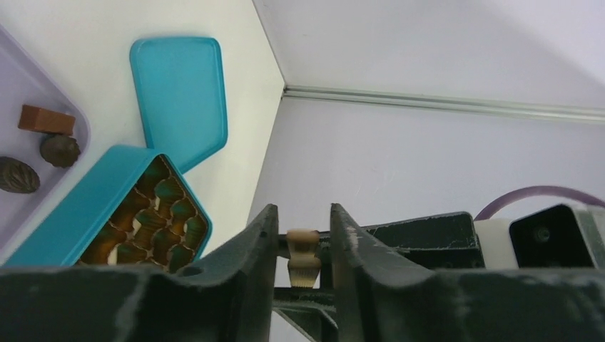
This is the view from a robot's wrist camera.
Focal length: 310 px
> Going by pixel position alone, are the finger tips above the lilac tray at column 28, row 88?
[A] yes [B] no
[B]
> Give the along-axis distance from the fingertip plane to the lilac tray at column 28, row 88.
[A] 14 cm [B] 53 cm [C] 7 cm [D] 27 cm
[A]
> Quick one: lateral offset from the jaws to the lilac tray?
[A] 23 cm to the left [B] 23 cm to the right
[A]
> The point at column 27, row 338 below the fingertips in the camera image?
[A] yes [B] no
[A]
